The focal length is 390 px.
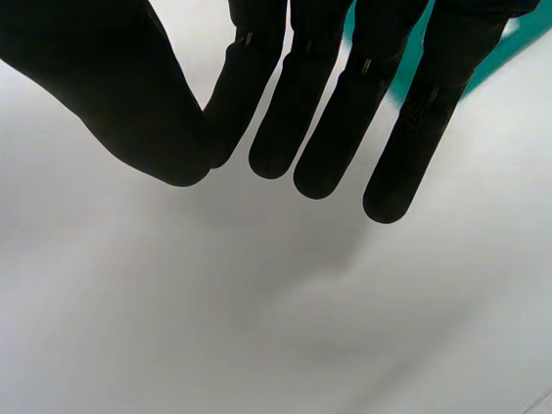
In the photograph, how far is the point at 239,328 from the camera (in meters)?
0.20

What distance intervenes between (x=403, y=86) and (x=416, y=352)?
0.15 meters

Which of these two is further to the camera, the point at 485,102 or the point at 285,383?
the point at 485,102

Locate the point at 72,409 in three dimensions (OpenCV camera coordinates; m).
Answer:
(-0.102, 0.102, 0.190)

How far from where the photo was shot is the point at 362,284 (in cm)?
20.4

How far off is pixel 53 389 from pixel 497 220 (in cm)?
25.2

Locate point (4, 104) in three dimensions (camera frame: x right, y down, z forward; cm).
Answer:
(-15.3, -5.8, 21.2)

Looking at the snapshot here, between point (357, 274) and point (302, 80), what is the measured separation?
0.369 feet

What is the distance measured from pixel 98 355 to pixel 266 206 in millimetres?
116

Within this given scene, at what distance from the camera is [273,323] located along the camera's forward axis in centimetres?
19.9

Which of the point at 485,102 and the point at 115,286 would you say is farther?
the point at 485,102

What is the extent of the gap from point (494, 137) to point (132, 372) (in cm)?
23.8

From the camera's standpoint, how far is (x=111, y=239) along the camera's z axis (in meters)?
0.20

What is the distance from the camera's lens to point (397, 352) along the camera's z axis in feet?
0.66

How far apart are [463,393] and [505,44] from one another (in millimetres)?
210

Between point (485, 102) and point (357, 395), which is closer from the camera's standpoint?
point (357, 395)

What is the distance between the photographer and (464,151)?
0.720 ft

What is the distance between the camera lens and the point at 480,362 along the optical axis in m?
0.20

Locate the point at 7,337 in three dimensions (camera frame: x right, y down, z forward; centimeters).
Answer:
(-13.8, 6.7, 19.3)

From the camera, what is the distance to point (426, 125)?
0.395 ft

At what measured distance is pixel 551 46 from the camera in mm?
257
